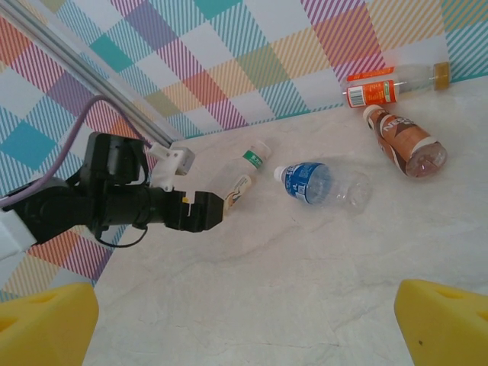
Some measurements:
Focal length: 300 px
- Must the jaws be moved left so they line up with the brown bottle at (x=406, y=142)?
- Nope.
- How far ahead, along the approach direction, is the blue-labelled bottle at (x=316, y=183) from the gripper fingers? (Unit: centimetres)
- About 35.3 centimetres.
- How far ahead along the tool axis is the brown bottle at (x=406, y=142) from the TCP? (Unit: centimetres)
- About 30.8 centimetres.
- Does the blue-labelled bottle at (x=316, y=183) appear on the left or right relative to the tool tip?
- Right.
